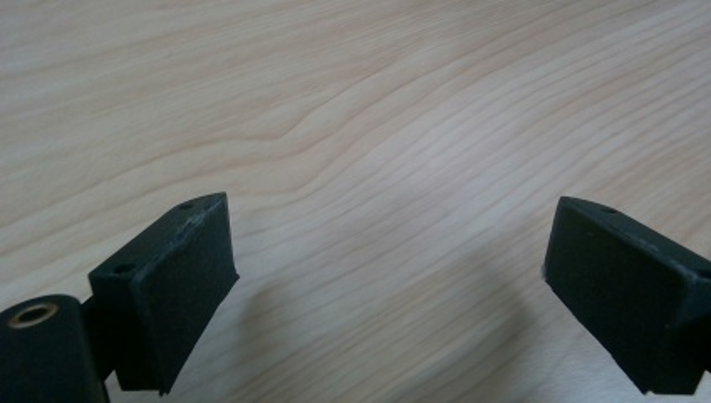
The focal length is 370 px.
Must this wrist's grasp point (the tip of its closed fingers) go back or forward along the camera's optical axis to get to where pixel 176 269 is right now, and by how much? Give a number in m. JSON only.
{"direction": "back", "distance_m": 0.043}

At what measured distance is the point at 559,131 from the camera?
138 millimetres

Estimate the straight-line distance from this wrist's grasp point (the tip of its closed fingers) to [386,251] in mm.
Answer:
8

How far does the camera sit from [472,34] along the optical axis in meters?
0.17

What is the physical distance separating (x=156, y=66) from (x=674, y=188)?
0.687 ft

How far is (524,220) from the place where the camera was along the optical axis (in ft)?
0.39

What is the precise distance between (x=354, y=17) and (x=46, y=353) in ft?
0.57

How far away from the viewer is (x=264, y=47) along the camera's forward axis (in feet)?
0.55

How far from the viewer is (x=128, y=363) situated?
0.06m

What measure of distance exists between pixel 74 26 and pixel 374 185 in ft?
0.56

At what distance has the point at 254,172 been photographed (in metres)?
0.13

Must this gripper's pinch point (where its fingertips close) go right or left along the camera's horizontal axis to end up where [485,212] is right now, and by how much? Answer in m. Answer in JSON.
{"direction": "right", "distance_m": 0.034}

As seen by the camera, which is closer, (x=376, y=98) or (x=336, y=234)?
(x=336, y=234)

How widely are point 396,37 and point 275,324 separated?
0.443ft

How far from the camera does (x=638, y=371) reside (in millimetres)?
69

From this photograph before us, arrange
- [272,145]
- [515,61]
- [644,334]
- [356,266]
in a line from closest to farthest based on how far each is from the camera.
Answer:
[644,334] → [356,266] → [272,145] → [515,61]

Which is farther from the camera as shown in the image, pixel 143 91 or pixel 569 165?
pixel 143 91

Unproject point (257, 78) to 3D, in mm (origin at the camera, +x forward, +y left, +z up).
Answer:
(156, 42, 53)

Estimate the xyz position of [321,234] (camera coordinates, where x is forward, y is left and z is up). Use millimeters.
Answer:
(118, 11, -10)

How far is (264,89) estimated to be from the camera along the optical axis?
152mm

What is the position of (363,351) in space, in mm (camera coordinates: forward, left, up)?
(100, -2, -41)

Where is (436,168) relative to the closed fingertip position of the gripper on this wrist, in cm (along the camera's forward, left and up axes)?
(1.7, -2.0, 1.9)

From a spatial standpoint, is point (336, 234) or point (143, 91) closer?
point (336, 234)

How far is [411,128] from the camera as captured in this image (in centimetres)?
14.0

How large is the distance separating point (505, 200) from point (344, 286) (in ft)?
0.20

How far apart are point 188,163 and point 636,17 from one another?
213 millimetres

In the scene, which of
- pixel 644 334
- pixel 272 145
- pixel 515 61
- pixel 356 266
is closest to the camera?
pixel 644 334
